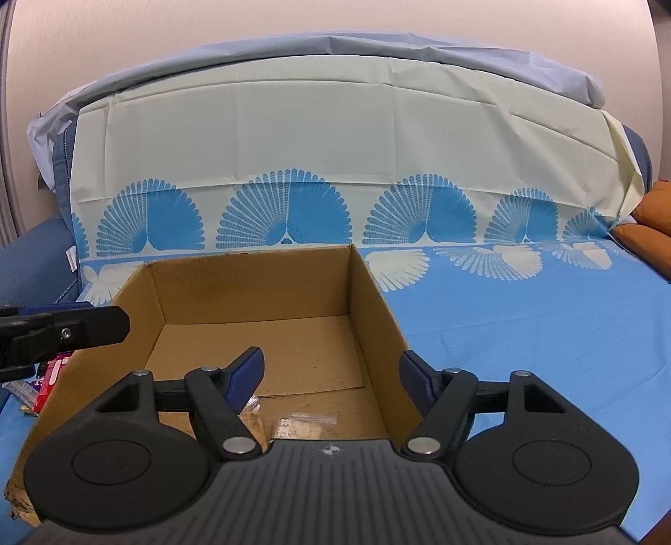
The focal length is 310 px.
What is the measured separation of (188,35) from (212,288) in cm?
67.7

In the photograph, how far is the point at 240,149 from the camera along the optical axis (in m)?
0.558

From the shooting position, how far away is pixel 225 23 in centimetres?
54.2

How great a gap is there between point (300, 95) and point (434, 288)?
0.451 m

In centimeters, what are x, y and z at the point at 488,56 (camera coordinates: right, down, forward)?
(40.5, -58.6, 58.3)

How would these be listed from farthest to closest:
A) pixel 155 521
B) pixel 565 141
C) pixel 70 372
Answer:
pixel 565 141 → pixel 70 372 → pixel 155 521

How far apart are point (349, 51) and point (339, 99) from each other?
0.428 ft

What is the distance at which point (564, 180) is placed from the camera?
2.140 ft

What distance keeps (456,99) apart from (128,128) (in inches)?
28.30

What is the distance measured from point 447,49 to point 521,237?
0.510 m

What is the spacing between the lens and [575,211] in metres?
0.682

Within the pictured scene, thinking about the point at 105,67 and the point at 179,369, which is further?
the point at 105,67

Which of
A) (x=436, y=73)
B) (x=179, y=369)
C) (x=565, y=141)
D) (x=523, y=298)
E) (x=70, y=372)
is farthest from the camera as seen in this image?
(x=565, y=141)

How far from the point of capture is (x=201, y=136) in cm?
53.8

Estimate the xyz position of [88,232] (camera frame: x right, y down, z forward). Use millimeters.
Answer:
(-547, -111, 536)

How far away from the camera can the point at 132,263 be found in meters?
0.583

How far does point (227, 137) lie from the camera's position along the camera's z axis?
54.7 centimetres

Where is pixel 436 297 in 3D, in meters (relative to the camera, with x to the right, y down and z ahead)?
(0.170, 0.026, 0.496)

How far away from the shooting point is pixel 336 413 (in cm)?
28.5

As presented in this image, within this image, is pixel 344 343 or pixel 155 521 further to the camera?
pixel 344 343

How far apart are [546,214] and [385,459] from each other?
0.862 metres

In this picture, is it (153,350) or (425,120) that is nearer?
(153,350)

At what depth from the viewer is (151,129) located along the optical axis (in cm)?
51.3
